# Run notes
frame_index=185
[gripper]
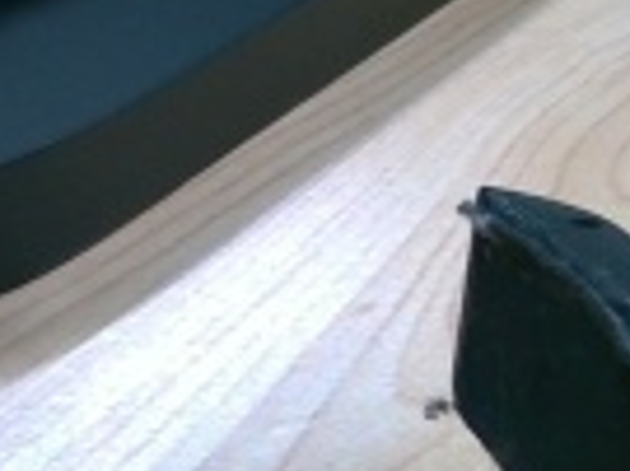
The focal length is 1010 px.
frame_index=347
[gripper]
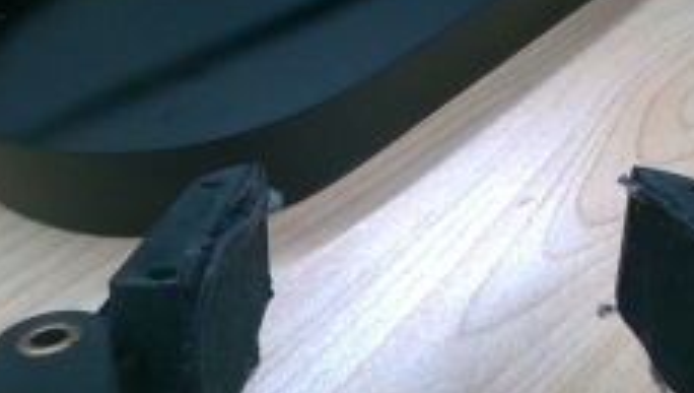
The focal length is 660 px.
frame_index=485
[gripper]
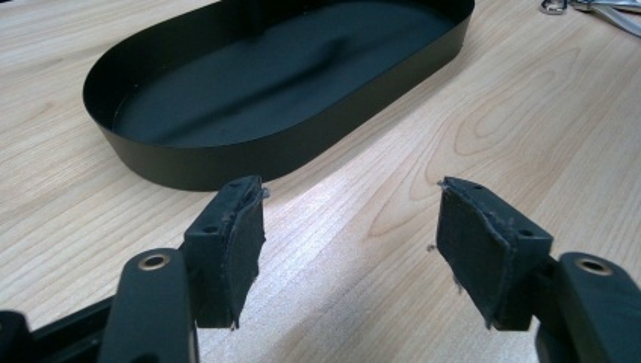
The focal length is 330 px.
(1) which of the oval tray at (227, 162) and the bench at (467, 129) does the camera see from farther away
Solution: the bench
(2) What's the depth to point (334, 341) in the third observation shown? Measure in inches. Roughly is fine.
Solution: approximately 5 in
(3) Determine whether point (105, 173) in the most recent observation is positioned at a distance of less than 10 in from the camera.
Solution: yes
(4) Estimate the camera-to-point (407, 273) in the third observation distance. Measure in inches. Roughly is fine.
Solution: approximately 5 in
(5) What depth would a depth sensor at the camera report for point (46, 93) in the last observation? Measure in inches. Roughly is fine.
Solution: approximately 9 in
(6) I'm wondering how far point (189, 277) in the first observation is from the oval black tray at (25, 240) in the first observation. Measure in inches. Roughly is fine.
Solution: approximately 1 in
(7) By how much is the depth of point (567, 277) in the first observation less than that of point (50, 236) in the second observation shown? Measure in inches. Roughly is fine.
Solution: 3 in
